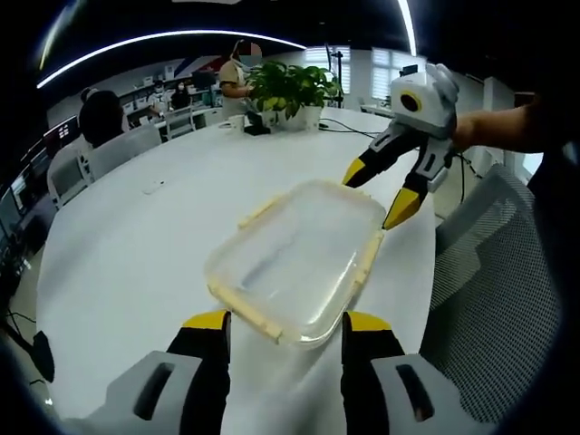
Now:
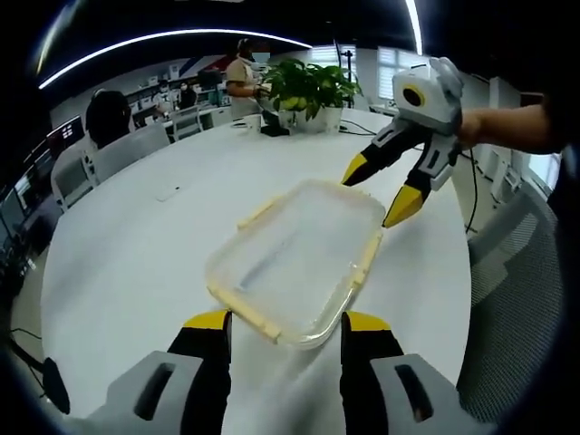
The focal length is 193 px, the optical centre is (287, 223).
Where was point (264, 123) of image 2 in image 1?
[248, 123]
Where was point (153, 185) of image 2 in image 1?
[142, 181]
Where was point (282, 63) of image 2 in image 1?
[265, 65]
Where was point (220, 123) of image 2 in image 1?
[211, 123]
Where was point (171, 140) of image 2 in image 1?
[164, 140]
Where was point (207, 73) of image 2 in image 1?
[202, 74]
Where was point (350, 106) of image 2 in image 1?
[340, 106]
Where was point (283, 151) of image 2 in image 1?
[260, 148]
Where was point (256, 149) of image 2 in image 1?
[241, 147]
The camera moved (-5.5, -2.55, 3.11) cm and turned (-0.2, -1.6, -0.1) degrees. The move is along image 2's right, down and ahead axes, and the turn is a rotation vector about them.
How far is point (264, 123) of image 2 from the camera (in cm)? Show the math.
Same point in image 1: (248, 123)
Lens distortion: too large to triangulate
Depth ≈ 83.9 cm
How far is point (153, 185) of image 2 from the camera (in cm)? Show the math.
Same point in image 1: (142, 181)
Lens distortion: too large to triangulate
Depth ≈ 42.9 cm
